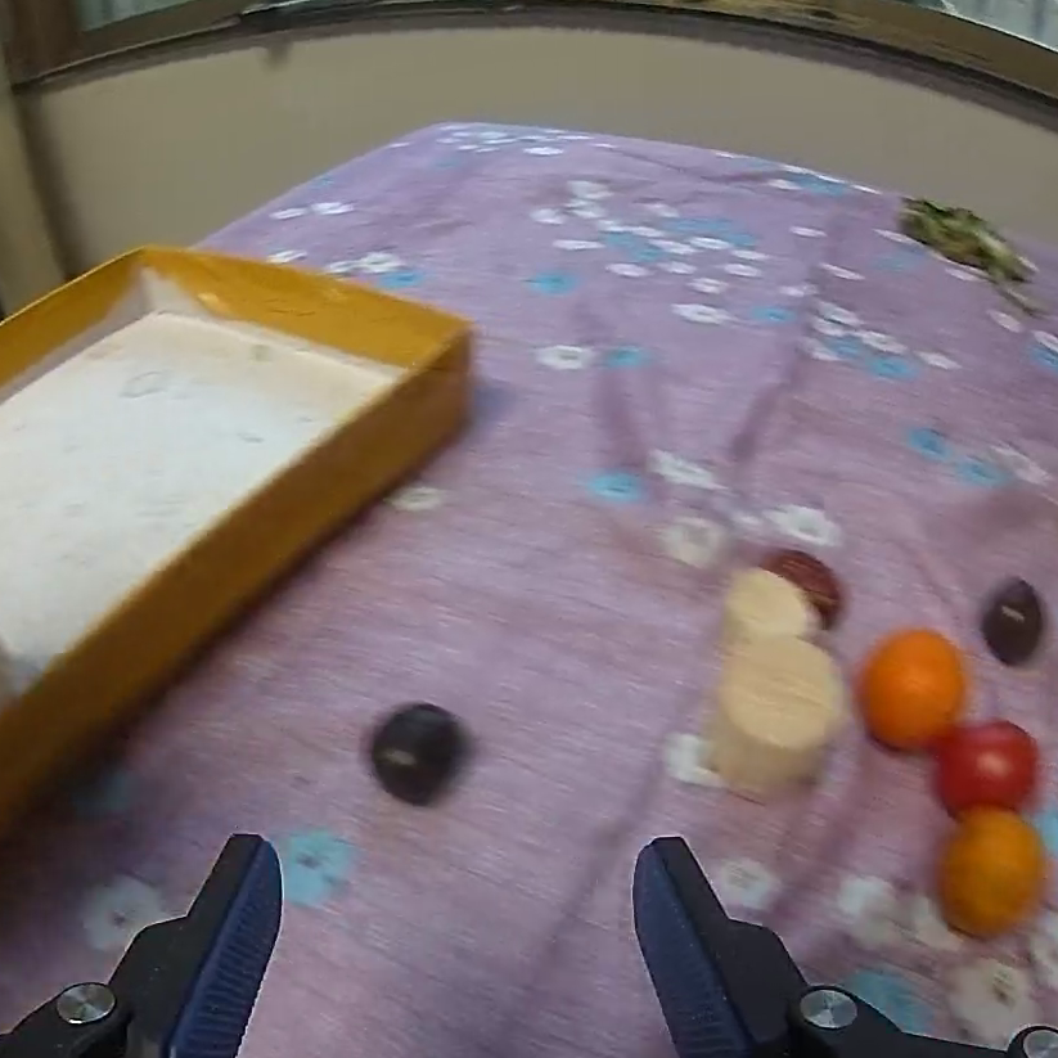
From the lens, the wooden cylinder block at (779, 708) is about 184 mm away.
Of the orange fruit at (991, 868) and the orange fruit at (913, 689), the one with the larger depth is the orange fruit at (913, 689).
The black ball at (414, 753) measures 23 mm across.
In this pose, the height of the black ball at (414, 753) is 16 mm.
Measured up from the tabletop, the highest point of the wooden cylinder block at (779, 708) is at 26 mm.
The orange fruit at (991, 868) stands 26 mm high.
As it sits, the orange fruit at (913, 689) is 27 mm tall.
